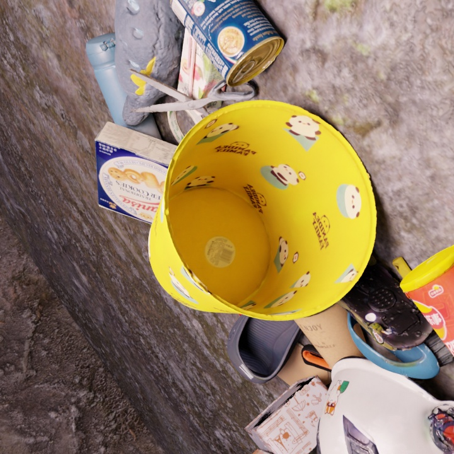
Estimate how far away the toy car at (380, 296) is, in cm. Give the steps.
Opposite edges: (361, 276), (423, 343)
Physical size ≈ 10.4 cm
Apparent size = √((423 - 361)² + (343 - 276)²) = 91 px
Focal length ≈ 580 px
Depth = focal length · physical size / apparent size = 580 · 10.4 / 91 = 66.3 cm
